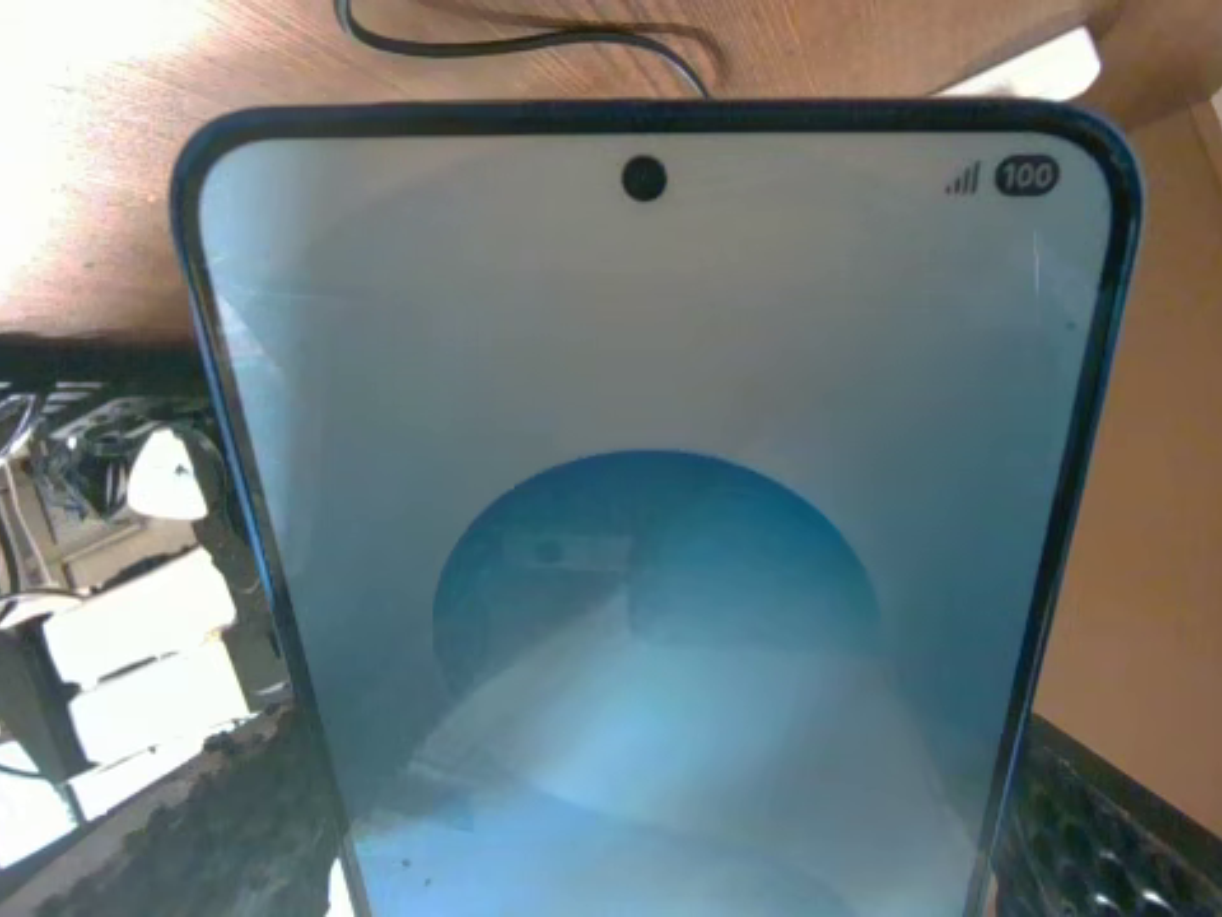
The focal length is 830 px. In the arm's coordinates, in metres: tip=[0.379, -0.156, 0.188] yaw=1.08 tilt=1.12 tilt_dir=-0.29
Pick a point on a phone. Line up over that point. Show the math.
Phone: pixel (655, 510)
Going straight down, the gripper lands at: (670, 752)
Gap right in the image ~ 0.010 m
Gap up in the image ~ 0.022 m
Image right, in the arm's axes = (cos(yaw), sin(yaw)) = (cos(1.08), sin(1.08)) = (0.471, 0.882)
Image up, in the arm's axes = (-sin(yaw), cos(yaw)) = (-0.882, 0.471)
Move = gap right * image right + gap up * image up = 0.010 * (0.471, 0.882) + 0.022 * (-0.882, 0.471) = (-0.015, 0.019) m
New position = tip + move = (0.379, -0.156) + (-0.015, 0.019) = (0.364, -0.137) m
Distance to move = sqrt((-0.015)**2 + 0.019**2) = 0.024 m
Lined up before moving (within 0.02 m)? 0.024 >= 0.02, so no
